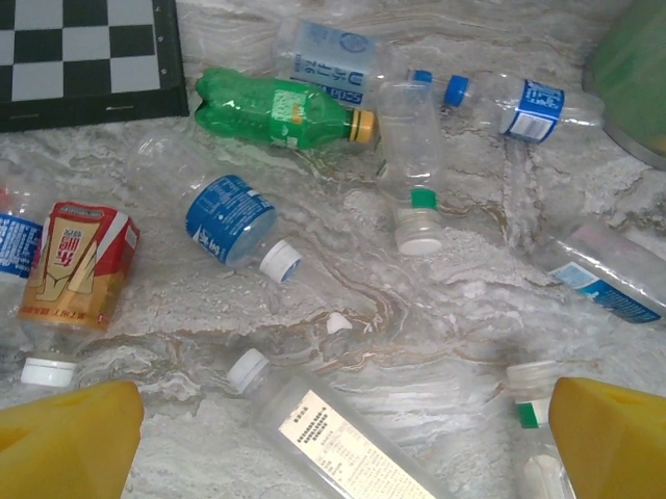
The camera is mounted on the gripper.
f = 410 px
Which object has the greater depth, the red-and-orange-labelled bottle at pixel 77,269 or the blue-capped bottle at pixel 510,100?
[A] the red-and-orange-labelled bottle [B] the blue-capped bottle
B
quick check: the chequered board or the blue-labelled bottle at pixel 229,218 closer to cam?
[A] the chequered board [B] the blue-labelled bottle
B
Give me a length estimate for the green bottle at pixel 281,104.
[A] 0.143 metres [B] 0.312 metres [C] 0.461 metres [D] 0.211 metres
A
How wide must the gripper open to fit around the green bottle at pixel 281,104?
[A] 0.156 metres [B] 0.035 metres [C] 0.095 metres [D] 0.057 metres
D
From the image, estimate how long the red-and-orange-labelled bottle at pixel 77,269 really is.
[A] 0.279 metres [B] 0.129 metres
B
Estimate the camera's range to the marbled table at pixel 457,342.
[A] 0.040 metres [B] 0.362 metres [C] 0.084 metres [D] 0.174 metres
B
